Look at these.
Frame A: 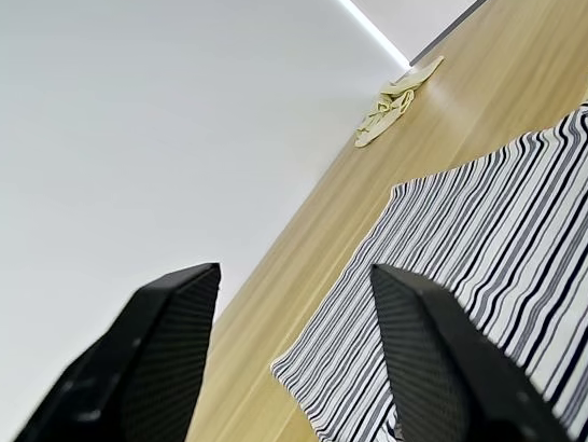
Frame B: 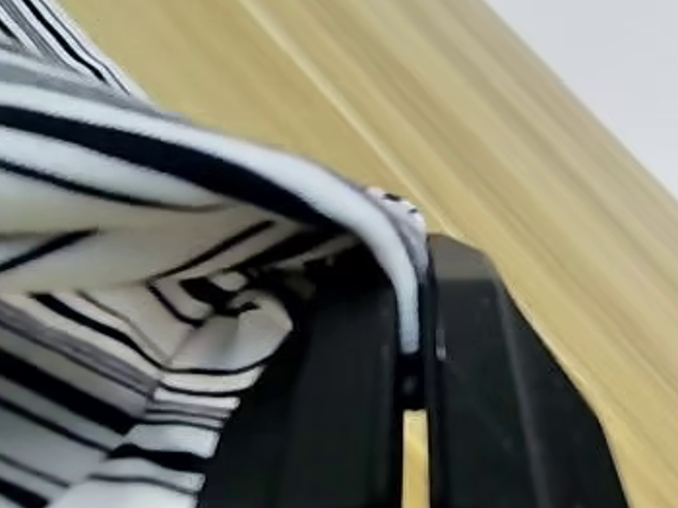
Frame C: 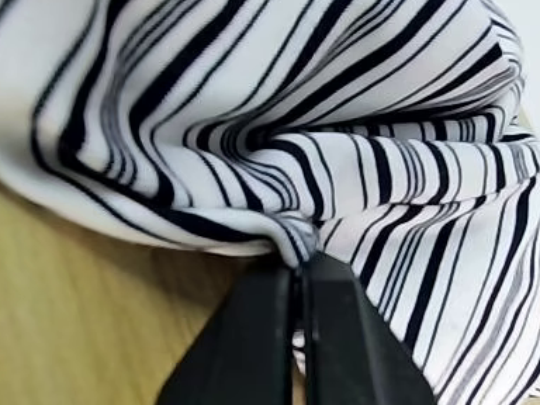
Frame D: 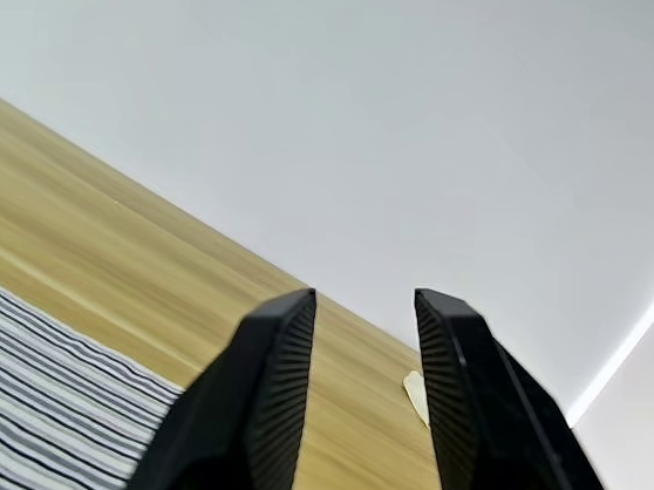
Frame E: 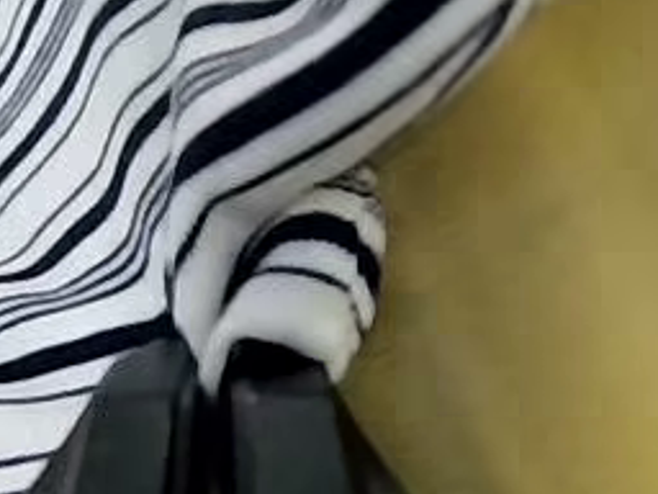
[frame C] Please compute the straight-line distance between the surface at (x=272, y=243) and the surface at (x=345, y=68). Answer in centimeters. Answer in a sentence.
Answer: I get 5.2 cm.
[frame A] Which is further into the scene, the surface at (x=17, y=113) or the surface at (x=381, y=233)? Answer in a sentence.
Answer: The surface at (x=17, y=113) is further away.
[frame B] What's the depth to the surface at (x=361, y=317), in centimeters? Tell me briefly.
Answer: 6.9 cm or so.
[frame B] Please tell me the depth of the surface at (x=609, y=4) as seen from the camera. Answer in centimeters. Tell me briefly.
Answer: Maybe 52.3 cm.
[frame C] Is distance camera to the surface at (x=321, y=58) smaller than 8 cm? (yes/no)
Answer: no
